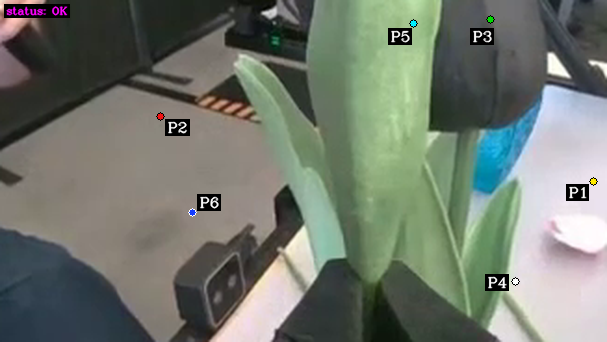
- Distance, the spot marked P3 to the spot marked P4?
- That's roughly 39.1cm.
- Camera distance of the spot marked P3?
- The spot marked P3 sits about 11.3cm away.
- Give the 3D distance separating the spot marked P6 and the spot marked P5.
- About 177.8cm apart.
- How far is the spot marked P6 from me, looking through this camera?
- Maybe 183.3cm.
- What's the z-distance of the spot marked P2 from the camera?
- The spot marked P2 sits about 233.3cm away.
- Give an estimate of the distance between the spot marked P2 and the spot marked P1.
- Somewhere around 196.2cm.
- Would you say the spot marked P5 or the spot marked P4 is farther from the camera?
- My answer is the spot marked P4.
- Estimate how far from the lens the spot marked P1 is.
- 56.9cm.
